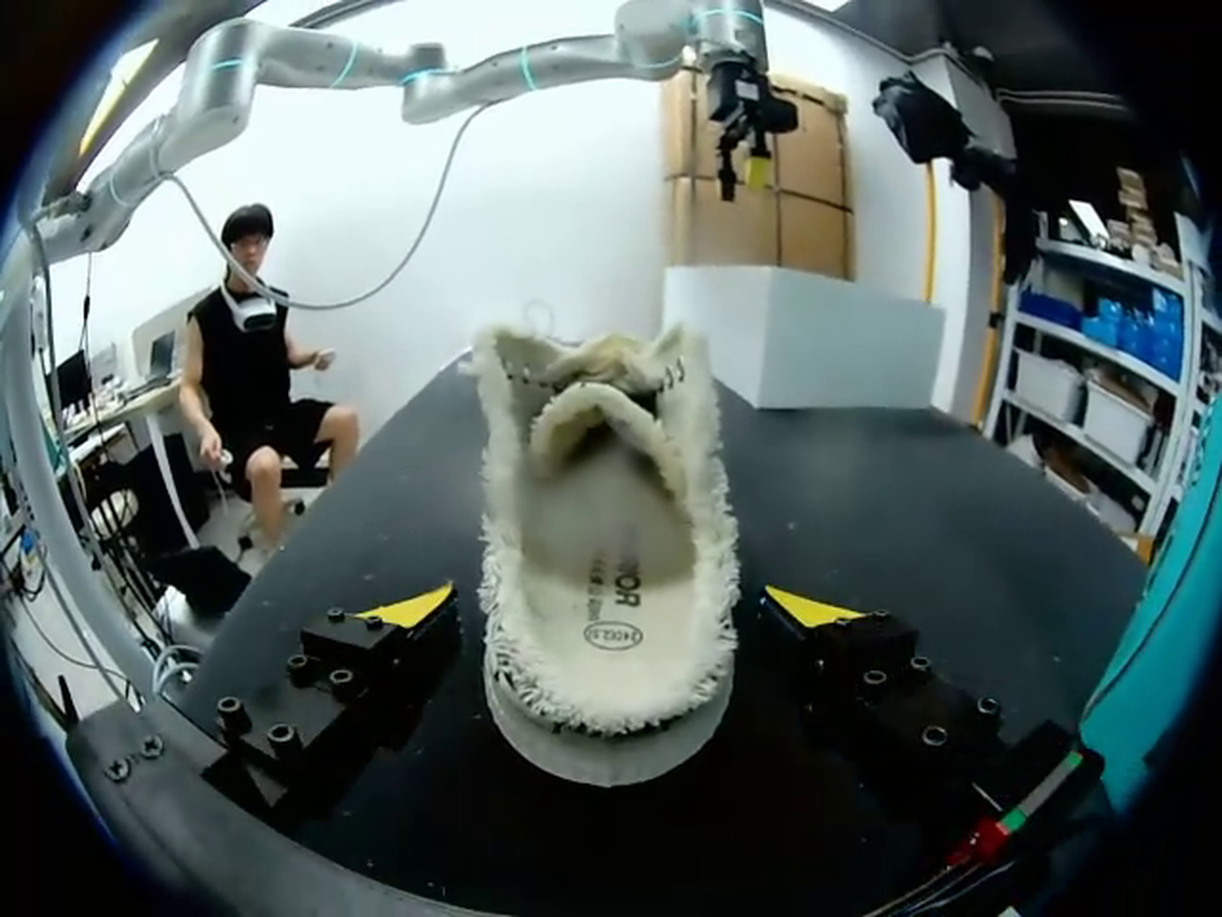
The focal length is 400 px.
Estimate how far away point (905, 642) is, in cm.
6.1
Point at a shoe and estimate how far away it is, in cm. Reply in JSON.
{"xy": [608, 593], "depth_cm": 13.1}
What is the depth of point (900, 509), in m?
0.215
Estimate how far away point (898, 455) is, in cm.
29.1
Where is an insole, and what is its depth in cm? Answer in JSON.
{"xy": [608, 553], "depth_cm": 15.0}
